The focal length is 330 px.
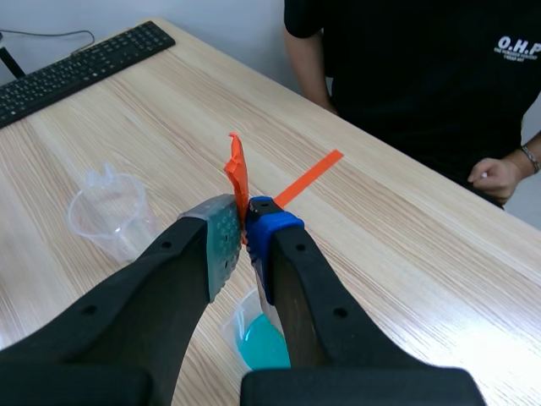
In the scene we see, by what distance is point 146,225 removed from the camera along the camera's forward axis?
416 millimetres

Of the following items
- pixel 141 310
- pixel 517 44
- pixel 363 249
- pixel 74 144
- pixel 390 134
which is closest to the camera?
pixel 141 310

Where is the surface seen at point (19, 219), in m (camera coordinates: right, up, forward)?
(-0.391, -0.027, 0.497)

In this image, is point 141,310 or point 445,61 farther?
point 445,61

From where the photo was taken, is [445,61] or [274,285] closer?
[274,285]

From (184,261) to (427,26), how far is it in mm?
566

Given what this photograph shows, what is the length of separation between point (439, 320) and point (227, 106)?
48.4 centimetres

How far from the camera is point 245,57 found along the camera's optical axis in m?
0.933

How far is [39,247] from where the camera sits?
1.532 feet

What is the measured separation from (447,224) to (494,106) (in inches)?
10.34

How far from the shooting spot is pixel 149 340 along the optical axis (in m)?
0.074

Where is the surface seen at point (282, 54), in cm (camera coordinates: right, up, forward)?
(2.0, 41.6, 93.2)

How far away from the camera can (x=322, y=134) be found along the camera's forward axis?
1.835 ft

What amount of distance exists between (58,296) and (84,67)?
0.513 meters

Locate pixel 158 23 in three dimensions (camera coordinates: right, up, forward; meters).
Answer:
(-0.292, 0.445, 0.816)

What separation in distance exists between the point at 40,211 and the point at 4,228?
0.173ft

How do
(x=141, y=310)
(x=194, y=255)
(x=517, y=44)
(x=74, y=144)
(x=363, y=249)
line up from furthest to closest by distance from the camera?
(x=74, y=144)
(x=517, y=44)
(x=363, y=249)
(x=194, y=255)
(x=141, y=310)

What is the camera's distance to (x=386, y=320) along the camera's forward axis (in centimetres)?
38.2

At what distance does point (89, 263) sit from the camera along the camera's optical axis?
0.448 m

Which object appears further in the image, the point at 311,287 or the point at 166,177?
the point at 166,177

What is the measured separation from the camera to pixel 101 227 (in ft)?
1.481

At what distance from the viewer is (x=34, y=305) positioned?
41.8cm

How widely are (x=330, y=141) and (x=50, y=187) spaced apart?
0.462 m
